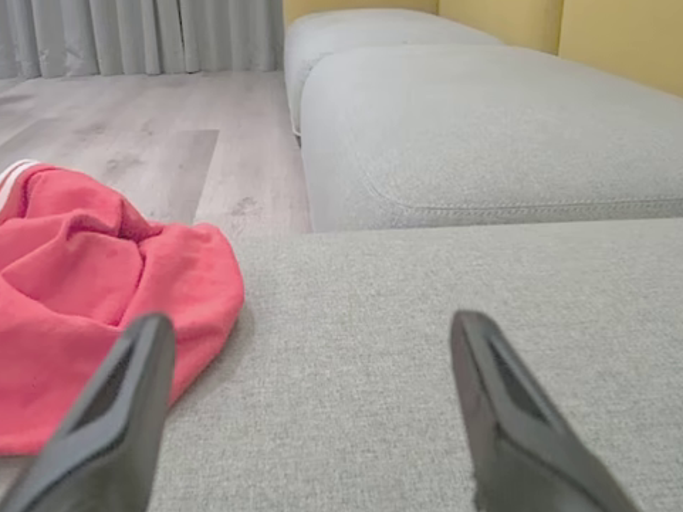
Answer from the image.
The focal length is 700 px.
> Point to a crumpled garment, then give the depth in metres. Return JSON.
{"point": [12, 338], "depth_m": 0.27}
> What's the depth to the spot at pixel <462, 16>? In metres, please. Return JSON.
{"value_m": 2.46}
> The spot at pixel <331, 349> vs the spot at pixel <280, 56>, which is nearer the lens? Return JSON.
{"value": "spot at pixel <331, 349>"}
